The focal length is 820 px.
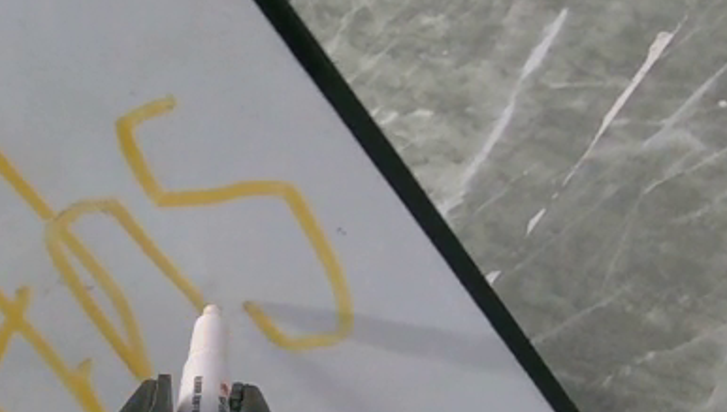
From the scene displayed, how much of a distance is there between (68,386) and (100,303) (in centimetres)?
2.7

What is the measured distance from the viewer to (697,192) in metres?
0.311

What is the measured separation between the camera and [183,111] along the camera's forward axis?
0.171 metres

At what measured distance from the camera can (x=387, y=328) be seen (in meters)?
0.206

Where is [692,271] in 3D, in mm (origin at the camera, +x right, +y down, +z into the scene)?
(111, 24, 301)

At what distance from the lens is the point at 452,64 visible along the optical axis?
1.192 feet

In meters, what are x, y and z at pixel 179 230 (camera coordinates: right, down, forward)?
(-0.042, 0.005, 0.183)

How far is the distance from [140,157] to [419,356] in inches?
3.47

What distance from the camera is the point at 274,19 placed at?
6.58 inches

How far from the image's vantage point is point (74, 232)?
178mm

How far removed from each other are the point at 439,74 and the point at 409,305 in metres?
0.180

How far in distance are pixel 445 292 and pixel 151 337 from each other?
0.239 ft

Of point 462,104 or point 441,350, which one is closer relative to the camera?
point 441,350

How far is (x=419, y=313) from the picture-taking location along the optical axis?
20.6 centimetres

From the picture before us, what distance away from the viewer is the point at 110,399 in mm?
200

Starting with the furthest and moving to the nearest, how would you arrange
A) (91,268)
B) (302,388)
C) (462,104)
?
(462,104) > (302,388) > (91,268)

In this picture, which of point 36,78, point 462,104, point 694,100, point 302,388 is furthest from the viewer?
point 462,104

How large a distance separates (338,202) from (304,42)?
37 millimetres

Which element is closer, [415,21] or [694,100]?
[694,100]

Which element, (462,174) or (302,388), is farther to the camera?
(462,174)

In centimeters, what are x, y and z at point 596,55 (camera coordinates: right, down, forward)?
(8.8, -5.7, 34.3)

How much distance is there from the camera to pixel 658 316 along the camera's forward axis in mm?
299

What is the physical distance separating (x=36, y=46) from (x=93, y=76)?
12mm
